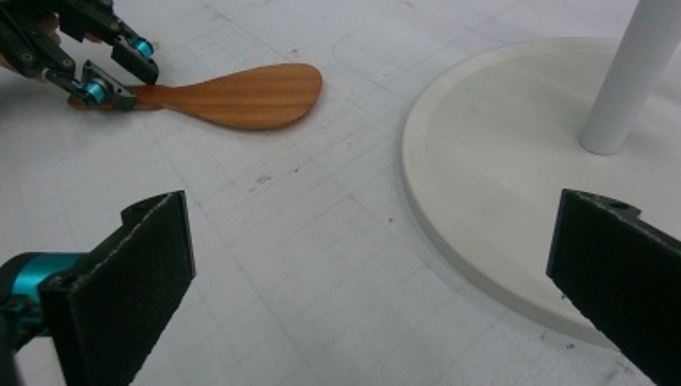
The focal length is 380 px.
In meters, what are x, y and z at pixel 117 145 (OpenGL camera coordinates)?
(-0.166, 0.035, -0.278)

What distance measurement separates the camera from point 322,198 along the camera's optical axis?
0.220 meters

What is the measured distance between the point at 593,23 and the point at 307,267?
0.284 metres

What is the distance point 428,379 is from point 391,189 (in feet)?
0.326

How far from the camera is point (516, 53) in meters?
0.262

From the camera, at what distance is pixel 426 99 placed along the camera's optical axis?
0.805ft

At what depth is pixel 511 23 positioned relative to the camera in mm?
309

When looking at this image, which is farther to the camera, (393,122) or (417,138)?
(393,122)

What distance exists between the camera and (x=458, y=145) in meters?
0.217

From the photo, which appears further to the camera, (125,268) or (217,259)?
(217,259)

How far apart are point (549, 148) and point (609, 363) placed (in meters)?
0.106

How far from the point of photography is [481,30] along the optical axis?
1.008 feet

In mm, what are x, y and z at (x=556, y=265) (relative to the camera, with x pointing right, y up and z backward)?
(51, -17, -91)

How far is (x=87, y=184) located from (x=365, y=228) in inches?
7.66

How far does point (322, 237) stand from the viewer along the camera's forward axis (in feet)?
0.665

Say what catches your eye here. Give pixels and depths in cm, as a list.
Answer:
- spatula (238, 92): 28.8 cm

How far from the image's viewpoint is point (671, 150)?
194mm

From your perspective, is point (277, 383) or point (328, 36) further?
point (328, 36)
